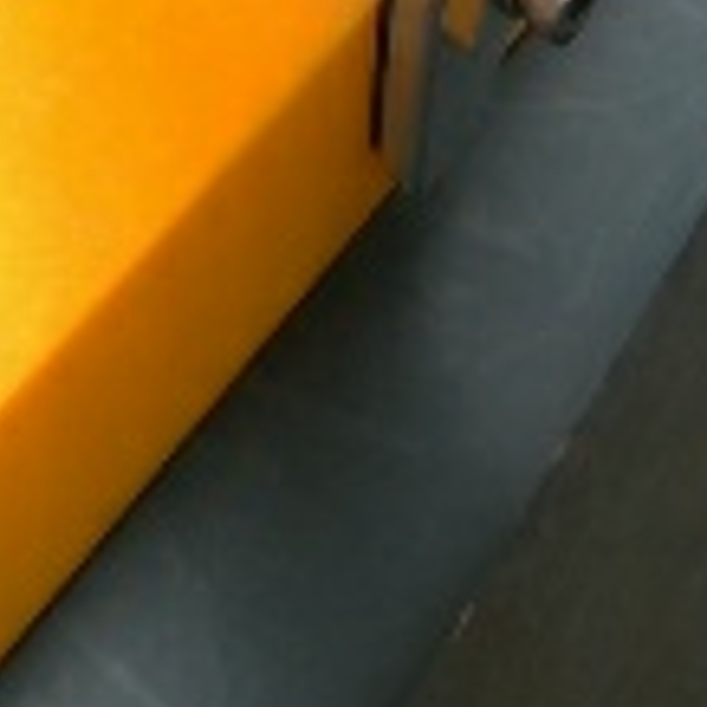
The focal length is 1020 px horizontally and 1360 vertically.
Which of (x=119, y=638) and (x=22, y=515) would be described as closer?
(x=22, y=515)

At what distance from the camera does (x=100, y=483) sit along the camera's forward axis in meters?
0.116

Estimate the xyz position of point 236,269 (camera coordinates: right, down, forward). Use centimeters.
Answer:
(-1.3, -0.7, 11.5)

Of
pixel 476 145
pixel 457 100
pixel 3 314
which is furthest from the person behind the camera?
pixel 476 145

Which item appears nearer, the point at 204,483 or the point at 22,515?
the point at 22,515

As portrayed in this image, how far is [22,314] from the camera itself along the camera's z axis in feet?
0.317

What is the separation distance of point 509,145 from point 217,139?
0.070 meters

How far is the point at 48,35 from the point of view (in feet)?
0.360

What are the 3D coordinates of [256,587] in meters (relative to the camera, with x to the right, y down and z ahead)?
(-0.013, 0.022, 0.133)

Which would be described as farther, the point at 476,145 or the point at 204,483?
the point at 476,145

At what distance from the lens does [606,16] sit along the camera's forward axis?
0.175 meters

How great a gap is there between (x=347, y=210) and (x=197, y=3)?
3.0cm

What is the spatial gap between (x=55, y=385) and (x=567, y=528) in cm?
6.3

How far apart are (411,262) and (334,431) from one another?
24 mm

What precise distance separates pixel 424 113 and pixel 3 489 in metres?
0.056

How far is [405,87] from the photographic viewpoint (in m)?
0.114

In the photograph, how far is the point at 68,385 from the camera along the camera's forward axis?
3.93 inches

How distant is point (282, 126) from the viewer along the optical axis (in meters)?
0.109

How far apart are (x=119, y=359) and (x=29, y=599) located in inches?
1.09

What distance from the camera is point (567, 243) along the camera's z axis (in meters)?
0.157

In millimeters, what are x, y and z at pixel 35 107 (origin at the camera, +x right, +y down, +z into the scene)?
(-34, -20, 106)

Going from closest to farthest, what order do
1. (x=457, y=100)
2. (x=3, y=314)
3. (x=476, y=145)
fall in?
1. (x=3, y=314)
2. (x=457, y=100)
3. (x=476, y=145)

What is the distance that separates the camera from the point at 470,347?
0.149 m
